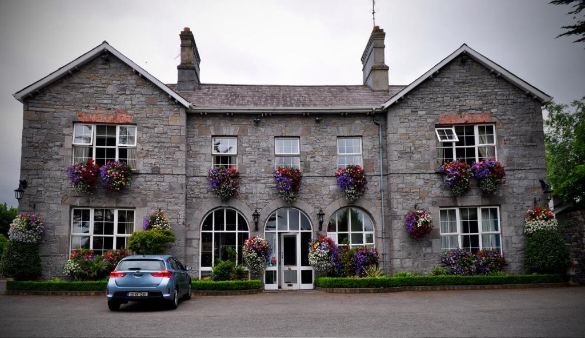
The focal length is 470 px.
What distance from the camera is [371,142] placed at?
18578 mm

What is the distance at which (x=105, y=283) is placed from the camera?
50.8ft

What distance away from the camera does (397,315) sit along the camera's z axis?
34.7 feet

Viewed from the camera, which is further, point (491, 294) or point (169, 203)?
point (169, 203)

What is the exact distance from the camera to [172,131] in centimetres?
1777

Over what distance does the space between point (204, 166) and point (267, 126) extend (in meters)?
2.89

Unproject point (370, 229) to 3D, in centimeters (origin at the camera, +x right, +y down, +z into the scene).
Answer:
(301, 232, 1827)

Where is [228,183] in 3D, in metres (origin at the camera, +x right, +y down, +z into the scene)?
(-2.37, 0.53, 17.56)

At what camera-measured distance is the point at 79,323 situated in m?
9.61

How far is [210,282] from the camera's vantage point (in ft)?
51.6

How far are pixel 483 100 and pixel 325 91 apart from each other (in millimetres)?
6476

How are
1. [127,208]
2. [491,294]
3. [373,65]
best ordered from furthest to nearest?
1. [373,65]
2. [127,208]
3. [491,294]

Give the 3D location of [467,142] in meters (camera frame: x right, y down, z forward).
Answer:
(6.78, -1.02, 18.36)

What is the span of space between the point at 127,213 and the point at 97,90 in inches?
185

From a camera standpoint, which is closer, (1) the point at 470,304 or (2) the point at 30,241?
(1) the point at 470,304

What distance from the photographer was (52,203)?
16.9m

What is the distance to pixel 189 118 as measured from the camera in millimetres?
18312

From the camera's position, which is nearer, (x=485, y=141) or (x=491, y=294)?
(x=491, y=294)

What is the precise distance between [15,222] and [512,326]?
15380 millimetres

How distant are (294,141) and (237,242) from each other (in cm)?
448

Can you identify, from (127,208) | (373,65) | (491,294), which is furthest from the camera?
(373,65)

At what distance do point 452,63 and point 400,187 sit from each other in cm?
539

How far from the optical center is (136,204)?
56.6 feet
